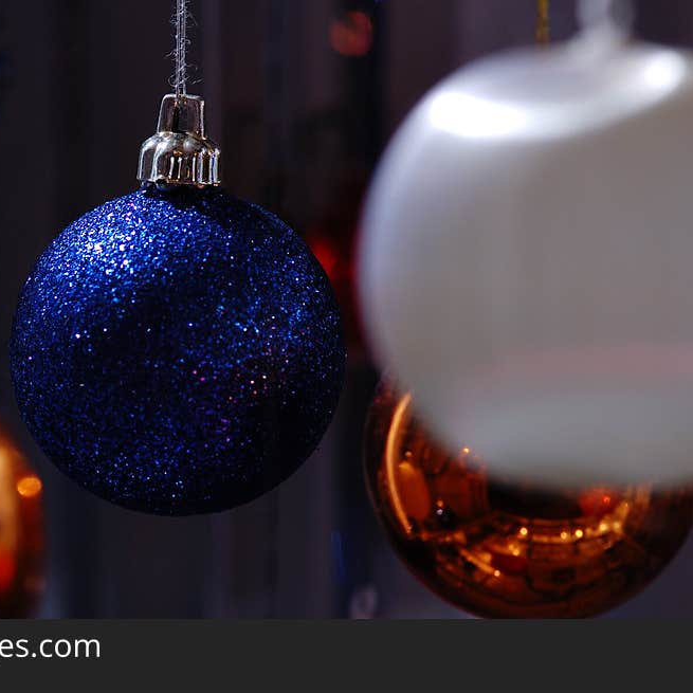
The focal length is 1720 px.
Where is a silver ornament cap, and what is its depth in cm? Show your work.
Location: (180, 146)
Opposite edges: (179, 184), (182, 94)
Span in pixels = sqrt((182 - 179)^2 + (184 - 94)^2) = 90 px
Physical span: about 1.7 cm
Depth = focal length * physical span / span in pixels = 1720 * 1.7 / 90 = 32.5 cm
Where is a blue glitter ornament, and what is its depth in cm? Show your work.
Location: (179, 341)
Opposite edges: (176, 512), (182, 96)
Span in pixels = sqrt((182 - 176)^2 + (512 - 96)^2) = 416 px
Physical span: about 7.2 cm
Depth = focal length * physical span / span in pixels = 1720 * 7.2 / 416 = 29.8 cm
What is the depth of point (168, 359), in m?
0.29
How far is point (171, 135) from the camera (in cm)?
31.8
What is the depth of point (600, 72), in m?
0.29
